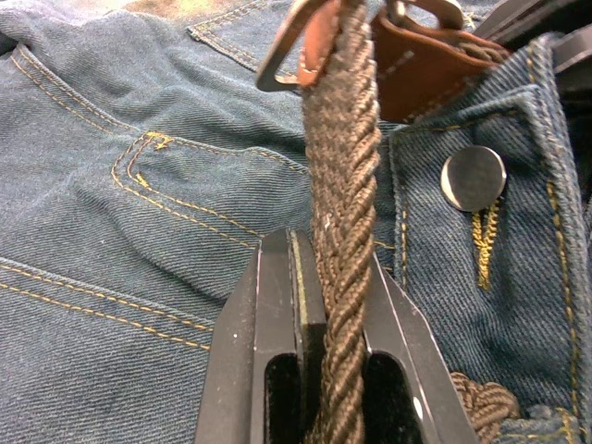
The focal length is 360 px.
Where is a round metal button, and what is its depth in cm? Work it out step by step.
Position in the image: (474, 173)
Edges: (444, 195), (502, 163)
Span in the image = √((502 − 444)² + (195 − 163)²) = 66 px
True span ≈ 1.6 cm
Distance = focal length × true span ÷ span in the image = 360 × 1.6 ÷ 66 = 8.7 cm
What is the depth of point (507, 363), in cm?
8.2
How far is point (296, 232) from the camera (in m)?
0.084
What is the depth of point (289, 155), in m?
0.150
